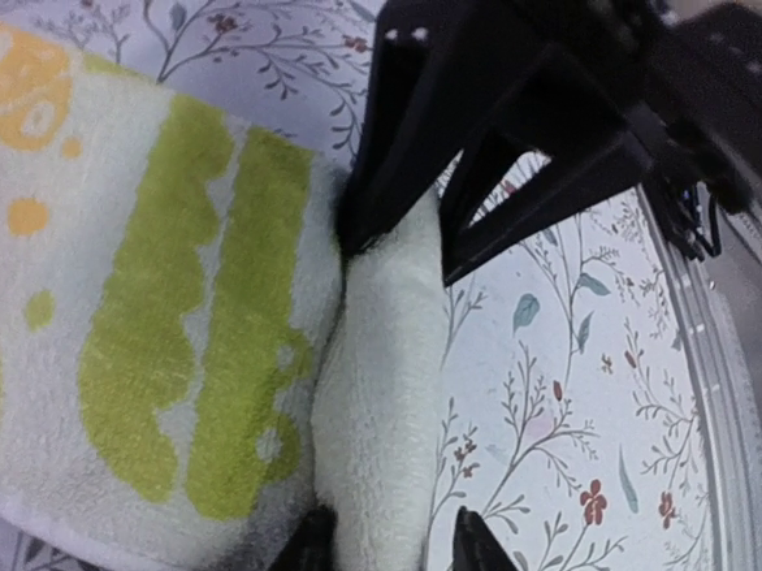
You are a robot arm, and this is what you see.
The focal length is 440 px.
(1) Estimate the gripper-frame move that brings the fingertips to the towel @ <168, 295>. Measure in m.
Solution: 0.051 m to the left, 0.049 m up, 0.022 m forward.
